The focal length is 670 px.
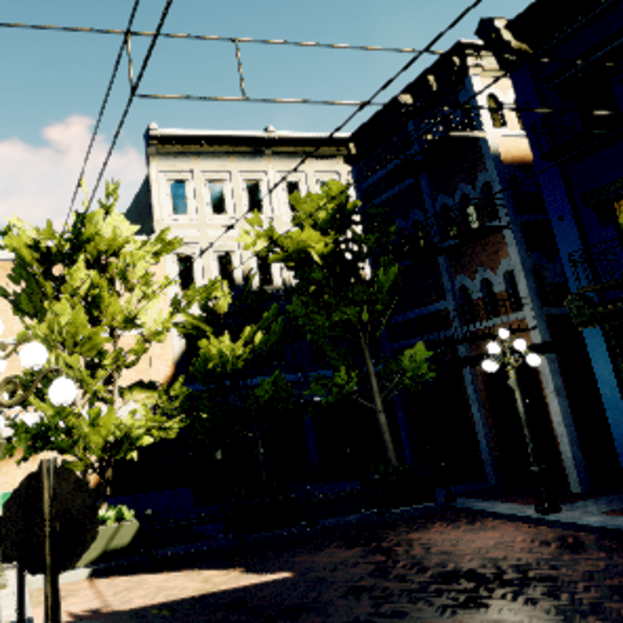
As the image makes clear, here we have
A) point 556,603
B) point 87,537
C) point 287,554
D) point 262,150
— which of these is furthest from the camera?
point 262,150

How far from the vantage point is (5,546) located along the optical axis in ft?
12.8

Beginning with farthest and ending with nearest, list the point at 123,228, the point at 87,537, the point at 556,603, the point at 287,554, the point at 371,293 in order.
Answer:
the point at 371,293 → the point at 123,228 → the point at 287,554 → the point at 556,603 → the point at 87,537

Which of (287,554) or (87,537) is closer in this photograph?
(87,537)

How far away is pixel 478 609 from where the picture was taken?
33.2 ft

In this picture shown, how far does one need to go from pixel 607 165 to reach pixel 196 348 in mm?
15138

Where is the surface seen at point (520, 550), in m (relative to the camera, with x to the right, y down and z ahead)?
(3.43, 3.87, 13.19)

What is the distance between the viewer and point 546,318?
61.0 ft

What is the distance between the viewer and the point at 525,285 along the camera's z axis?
18.4 metres

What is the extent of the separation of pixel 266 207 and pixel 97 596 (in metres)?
17.5

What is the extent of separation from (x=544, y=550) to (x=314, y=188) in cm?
1817

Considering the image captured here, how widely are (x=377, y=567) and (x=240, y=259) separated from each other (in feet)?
50.7

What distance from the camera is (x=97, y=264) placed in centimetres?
1587

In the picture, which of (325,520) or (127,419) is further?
(325,520)

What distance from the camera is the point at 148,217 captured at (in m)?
30.0

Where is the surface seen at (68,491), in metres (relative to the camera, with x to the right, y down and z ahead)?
(-1.42, 1.01, 4.00)

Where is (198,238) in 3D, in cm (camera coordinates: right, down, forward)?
(-444, -291, 2574)

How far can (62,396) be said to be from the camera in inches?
234

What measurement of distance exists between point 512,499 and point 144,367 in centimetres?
1192

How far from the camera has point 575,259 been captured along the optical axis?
15.0m

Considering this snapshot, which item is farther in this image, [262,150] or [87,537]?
[262,150]

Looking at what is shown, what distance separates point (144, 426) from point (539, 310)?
1031cm

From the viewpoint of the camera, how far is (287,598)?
11.4m
